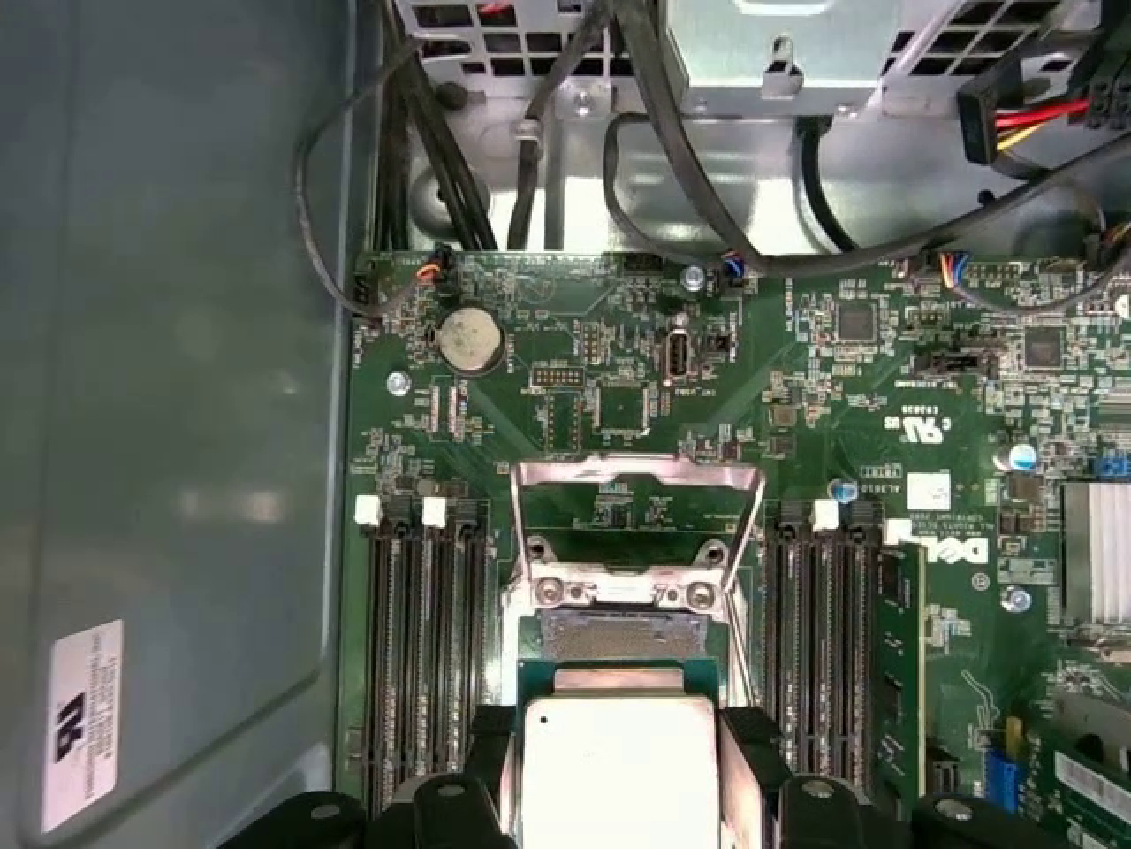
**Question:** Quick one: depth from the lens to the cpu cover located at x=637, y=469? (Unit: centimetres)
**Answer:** In this image, the depth of the cpu cover located at x=637, y=469 is roughly 21.7 centimetres.

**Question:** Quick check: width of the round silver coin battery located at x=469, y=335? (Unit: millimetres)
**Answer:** The width across the round silver coin battery located at x=469, y=335 works out to 22 millimetres.

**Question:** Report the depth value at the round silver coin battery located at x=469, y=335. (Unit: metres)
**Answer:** Relative to the camera, the round silver coin battery located at x=469, y=335 sits at a depth of 0.221 metres.

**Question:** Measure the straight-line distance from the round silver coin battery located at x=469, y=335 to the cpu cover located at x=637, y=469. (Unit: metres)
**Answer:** The 3D distance between the round silver coin battery located at x=469, y=335 and the cpu cover located at x=637, y=469 comes to 0.068 metres.

